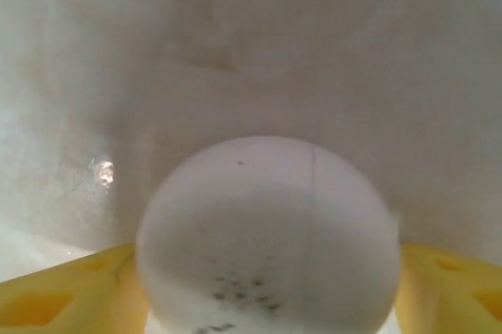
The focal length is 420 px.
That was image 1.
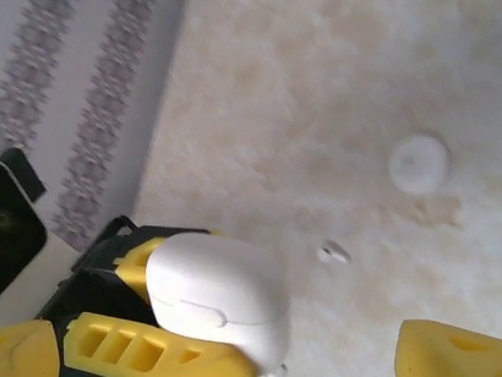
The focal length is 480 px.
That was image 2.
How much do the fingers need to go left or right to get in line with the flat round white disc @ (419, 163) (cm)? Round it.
right 16 centimetres
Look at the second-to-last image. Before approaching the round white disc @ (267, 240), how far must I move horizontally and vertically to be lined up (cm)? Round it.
left 0 centimetres / up 2 centimetres
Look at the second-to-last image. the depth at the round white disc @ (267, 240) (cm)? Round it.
7 centimetres
